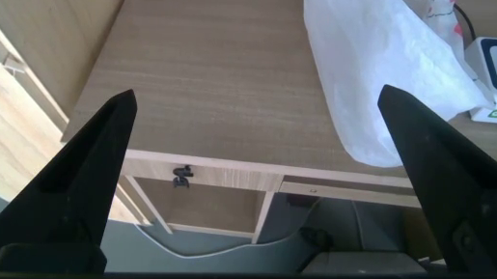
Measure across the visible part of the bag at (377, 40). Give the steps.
Actual size: about 19.0 cm
Endpoints: (316, 61), (454, 15)
Size in pixels = sqrt((454 - 316)^2 + (61 - 15)^2) = 145 px
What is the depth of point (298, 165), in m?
0.406
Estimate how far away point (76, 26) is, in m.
0.474
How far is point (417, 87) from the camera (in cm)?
29.6
